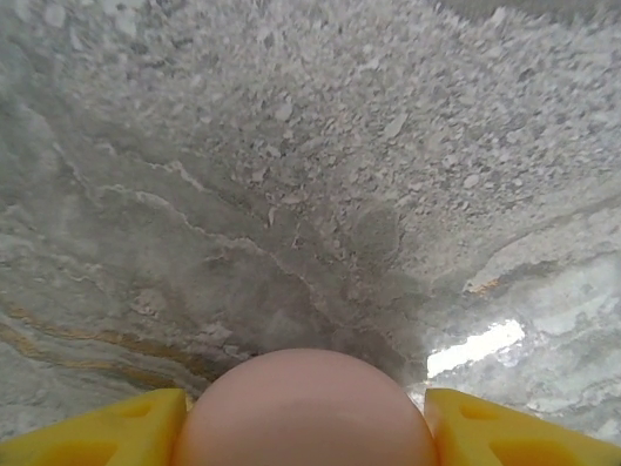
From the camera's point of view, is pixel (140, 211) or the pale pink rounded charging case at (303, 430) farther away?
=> Pixel (140, 211) is more distant.
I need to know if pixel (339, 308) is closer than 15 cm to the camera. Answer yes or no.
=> yes
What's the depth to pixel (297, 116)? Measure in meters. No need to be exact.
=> 0.09 m or so.
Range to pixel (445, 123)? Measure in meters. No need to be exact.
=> The depth is 0.10 m.
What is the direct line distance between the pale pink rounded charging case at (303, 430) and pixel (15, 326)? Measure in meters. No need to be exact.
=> That's roughly 0.07 m.
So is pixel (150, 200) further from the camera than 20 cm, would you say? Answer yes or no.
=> no
